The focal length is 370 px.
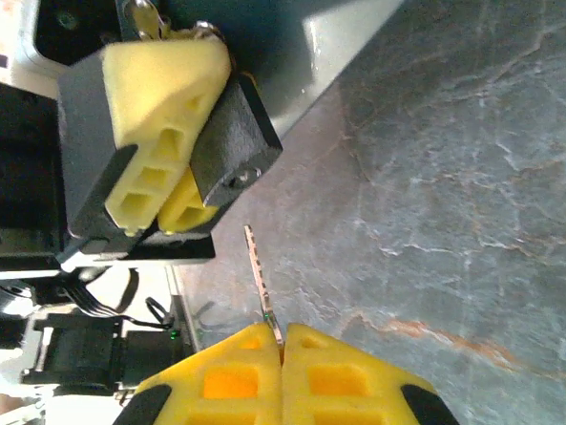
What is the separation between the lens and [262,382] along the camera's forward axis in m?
0.07

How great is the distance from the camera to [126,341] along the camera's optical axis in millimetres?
407

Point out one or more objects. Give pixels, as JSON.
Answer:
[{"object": "key", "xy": [261, 282]}]

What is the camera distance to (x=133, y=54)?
4.12 inches

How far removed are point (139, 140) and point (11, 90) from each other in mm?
73

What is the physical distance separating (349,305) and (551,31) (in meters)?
0.13

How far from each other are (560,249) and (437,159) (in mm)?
54

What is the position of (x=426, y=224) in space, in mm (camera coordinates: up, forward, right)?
(-5, 140, 54)

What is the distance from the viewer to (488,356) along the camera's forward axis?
0.11 m

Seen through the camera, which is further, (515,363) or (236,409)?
(515,363)

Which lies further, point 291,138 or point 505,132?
point 291,138

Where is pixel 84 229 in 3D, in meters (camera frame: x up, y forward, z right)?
(-0.005, 0.119, -0.063)

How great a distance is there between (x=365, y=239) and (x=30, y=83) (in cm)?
16.1

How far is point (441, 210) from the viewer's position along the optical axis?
134mm

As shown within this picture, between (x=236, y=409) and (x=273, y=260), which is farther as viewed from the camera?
(x=273, y=260)

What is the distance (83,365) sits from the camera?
36.5 cm

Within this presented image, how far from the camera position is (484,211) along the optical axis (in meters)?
0.12

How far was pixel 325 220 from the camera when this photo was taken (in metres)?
0.20
